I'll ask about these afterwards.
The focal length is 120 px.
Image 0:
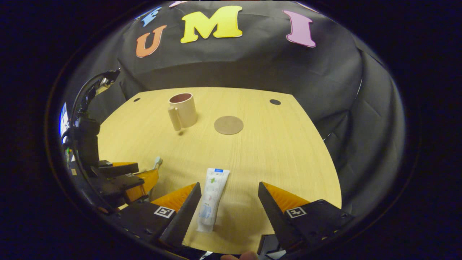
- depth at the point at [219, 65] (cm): 50
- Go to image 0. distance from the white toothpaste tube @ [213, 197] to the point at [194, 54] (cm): 70
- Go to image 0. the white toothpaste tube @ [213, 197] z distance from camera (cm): 18
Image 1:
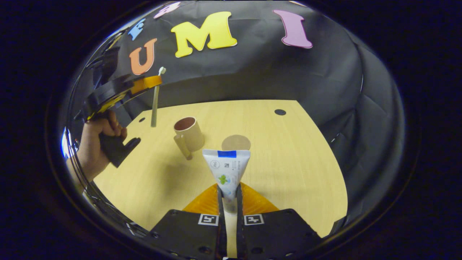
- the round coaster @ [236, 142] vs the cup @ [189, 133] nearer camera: cup
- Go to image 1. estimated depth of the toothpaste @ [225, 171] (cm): 11
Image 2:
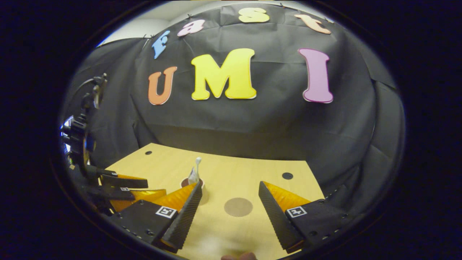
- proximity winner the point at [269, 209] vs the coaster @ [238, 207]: point at [269, 209]
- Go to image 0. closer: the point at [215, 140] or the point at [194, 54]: point at [215, 140]
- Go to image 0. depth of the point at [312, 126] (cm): 37
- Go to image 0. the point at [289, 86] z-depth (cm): 53
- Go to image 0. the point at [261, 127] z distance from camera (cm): 35
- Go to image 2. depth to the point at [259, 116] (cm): 52
